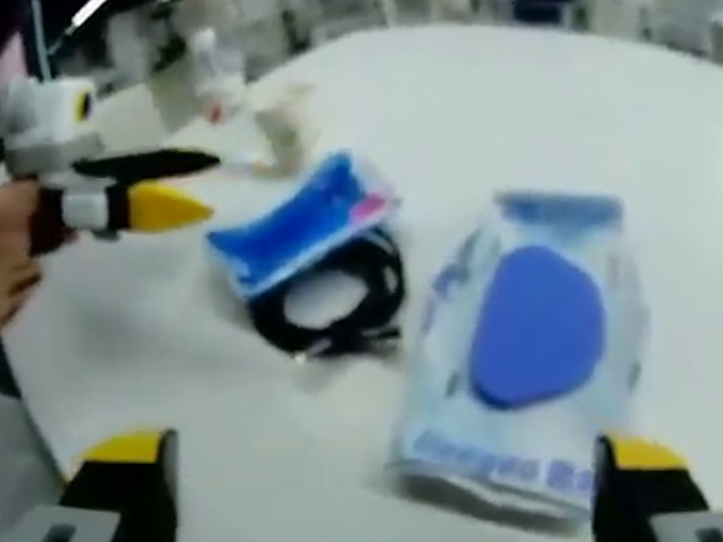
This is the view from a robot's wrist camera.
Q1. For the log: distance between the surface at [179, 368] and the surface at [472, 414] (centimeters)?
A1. 19.7 centimetres

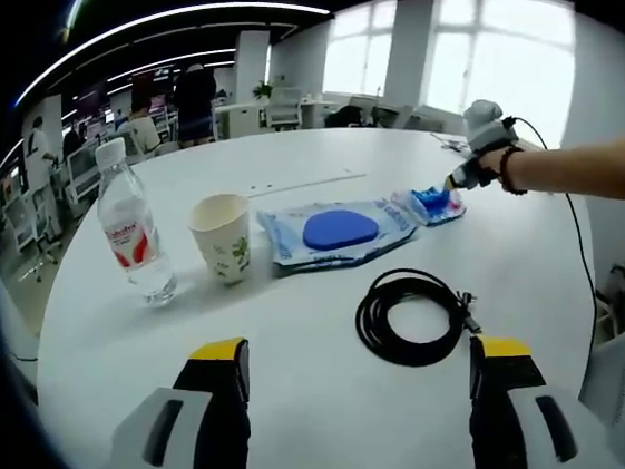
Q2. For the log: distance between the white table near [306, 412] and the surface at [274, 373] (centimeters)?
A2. 4.3 centimetres

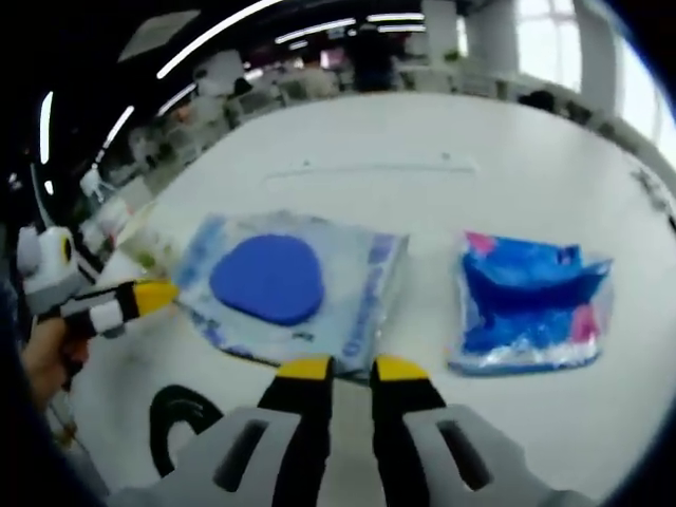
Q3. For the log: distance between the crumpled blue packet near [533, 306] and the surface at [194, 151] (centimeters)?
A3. 309.9 centimetres

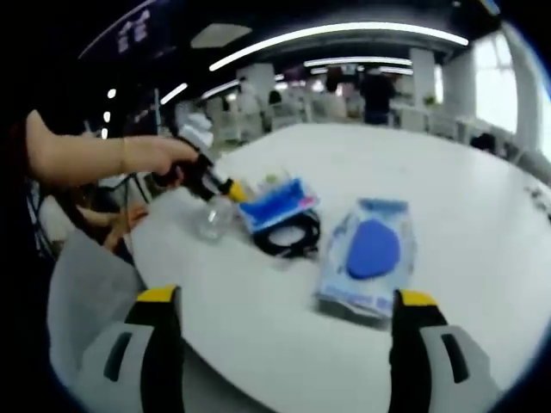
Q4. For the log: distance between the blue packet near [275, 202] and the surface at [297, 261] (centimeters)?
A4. 12.2 centimetres

